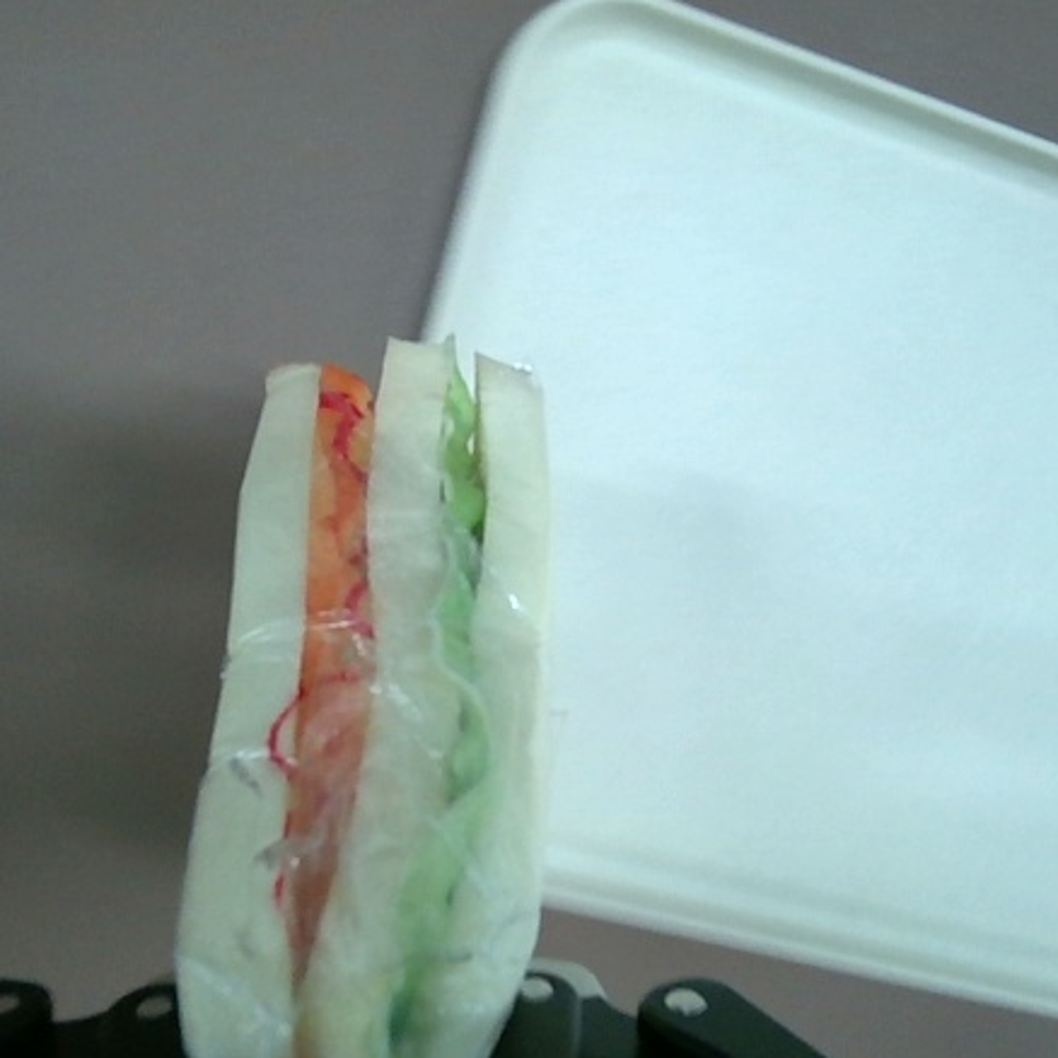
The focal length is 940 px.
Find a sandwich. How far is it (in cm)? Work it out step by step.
Pixel: (378, 754)
Endpoints: (215, 726), (539, 736)
Span in pixels = √((539 - 215)² + (736 - 726)²) = 324 px
Real span ≈ 3.7 cm
Distance = focal length · real span / span in pixels = 940 · 3.7 / 324 = 10.7 cm
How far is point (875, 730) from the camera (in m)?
0.312
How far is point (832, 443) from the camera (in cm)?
29.6
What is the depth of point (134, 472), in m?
0.279
